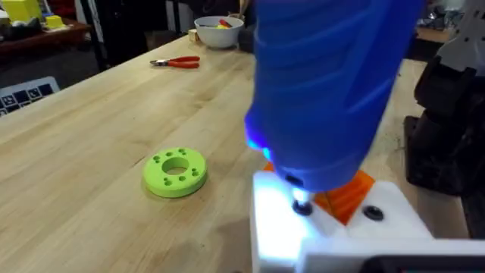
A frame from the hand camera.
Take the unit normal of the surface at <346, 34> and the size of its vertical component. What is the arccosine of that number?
77°
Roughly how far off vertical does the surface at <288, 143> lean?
14°
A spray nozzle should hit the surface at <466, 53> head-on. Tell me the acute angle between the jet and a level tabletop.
3°
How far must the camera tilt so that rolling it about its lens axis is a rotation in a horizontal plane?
54°
